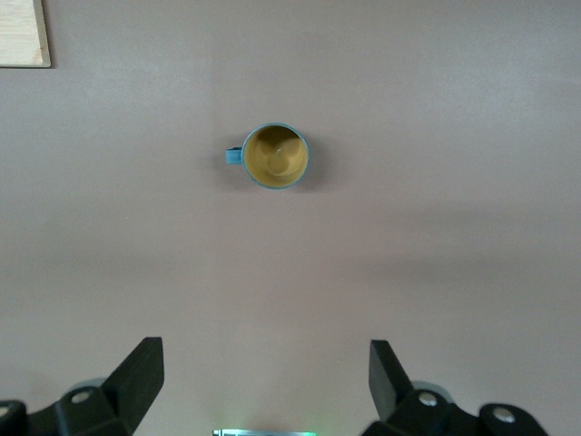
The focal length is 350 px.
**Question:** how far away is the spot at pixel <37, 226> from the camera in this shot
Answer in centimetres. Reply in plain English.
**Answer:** Depth: 56.0cm.

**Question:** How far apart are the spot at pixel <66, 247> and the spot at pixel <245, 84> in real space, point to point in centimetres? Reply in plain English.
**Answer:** It's about 39.1cm.

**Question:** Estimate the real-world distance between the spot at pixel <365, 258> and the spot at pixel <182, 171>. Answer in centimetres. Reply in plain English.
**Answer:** About 31.8cm.

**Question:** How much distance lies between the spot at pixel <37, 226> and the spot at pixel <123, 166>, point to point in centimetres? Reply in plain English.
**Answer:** Roughly 18.0cm.

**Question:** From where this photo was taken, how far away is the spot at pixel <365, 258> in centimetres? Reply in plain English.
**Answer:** 56.6cm or so.

